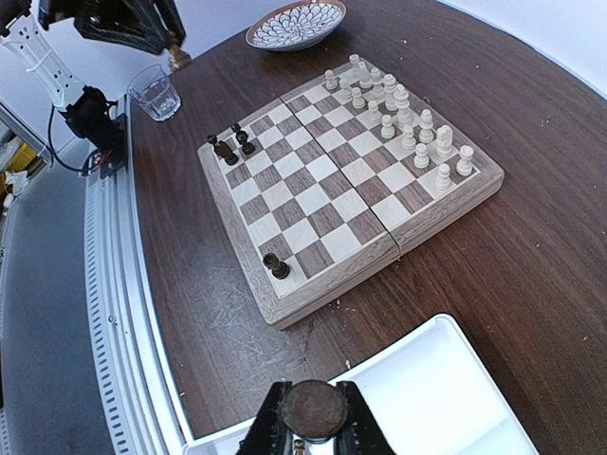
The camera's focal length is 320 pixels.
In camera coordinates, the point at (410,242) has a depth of 0.291m.
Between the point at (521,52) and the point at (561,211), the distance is 0.310m.
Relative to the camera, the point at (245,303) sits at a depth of 0.332m.
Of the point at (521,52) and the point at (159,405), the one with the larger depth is the point at (521,52).
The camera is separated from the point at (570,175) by 0.287m.
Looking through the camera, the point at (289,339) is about 0.301m away.
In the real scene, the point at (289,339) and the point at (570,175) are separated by 0.366m, point to point.
